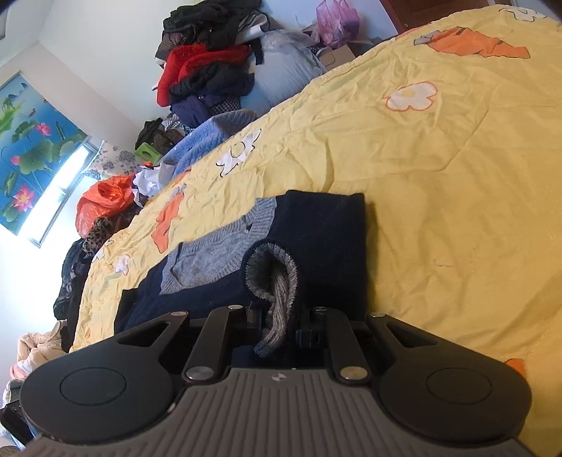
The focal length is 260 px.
Question: Please report the distance between the lens and the surface at column 479, row 340. Use centimetres.
Answer: 9.7

Question: depth of the surface at column 144, row 307
Use centimetres.
Answer: 34.9

Question: how far past the surface at column 243, row 221 is the surface at column 70, row 204, depth-wise
Use centimetres.
Answer: 147.5

Question: i need the depth for the surface at column 130, row 135
Use centimetres.
Answer: 240.7

Question: More than 110 centimeters between the camera and the surface at column 107, row 85? True or false?
Answer: true

